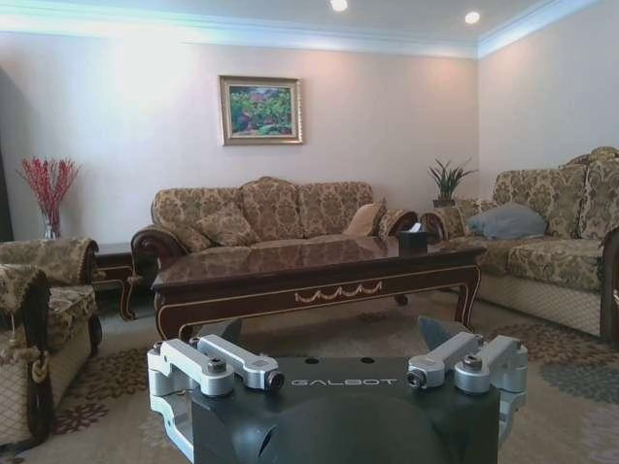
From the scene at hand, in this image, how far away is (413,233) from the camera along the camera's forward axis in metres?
2.171

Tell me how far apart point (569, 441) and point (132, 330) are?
2.411 meters

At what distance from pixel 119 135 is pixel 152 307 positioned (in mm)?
1579

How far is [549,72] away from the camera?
11.608ft

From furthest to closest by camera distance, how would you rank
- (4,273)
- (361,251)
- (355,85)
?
(355,85), (361,251), (4,273)

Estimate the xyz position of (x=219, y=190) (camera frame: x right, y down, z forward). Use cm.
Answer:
(-79.8, -36.5, 338.9)

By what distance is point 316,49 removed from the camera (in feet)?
12.543

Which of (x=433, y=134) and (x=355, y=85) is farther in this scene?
(x=433, y=134)

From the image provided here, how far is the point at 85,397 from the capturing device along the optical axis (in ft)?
5.478

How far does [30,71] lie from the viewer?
313.3 centimetres

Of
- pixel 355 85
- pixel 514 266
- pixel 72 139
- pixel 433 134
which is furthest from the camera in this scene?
pixel 433 134

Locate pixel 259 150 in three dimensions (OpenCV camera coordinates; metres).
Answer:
(-0.482, -0.790, 3.738)

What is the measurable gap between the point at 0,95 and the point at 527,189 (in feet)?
13.917

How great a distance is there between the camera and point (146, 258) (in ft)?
9.720

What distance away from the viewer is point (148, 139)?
11.273 ft

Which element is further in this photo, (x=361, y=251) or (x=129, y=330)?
(x=129, y=330)

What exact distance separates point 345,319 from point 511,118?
298.9 cm

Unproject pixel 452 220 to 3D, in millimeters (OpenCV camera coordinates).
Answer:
(1111, -87, 2965)

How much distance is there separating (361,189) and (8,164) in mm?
3042

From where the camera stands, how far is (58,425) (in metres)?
1.468

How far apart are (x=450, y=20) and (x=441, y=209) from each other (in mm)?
2173

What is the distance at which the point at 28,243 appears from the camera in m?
2.023

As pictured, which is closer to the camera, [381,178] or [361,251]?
[361,251]
